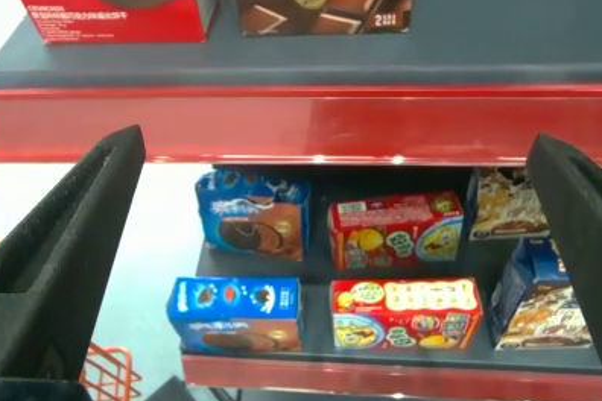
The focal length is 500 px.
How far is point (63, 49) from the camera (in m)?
0.275
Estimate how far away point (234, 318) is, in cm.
51.5
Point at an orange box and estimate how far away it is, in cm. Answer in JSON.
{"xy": [392, 313], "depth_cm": 50.5}
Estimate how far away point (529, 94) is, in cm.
23.2
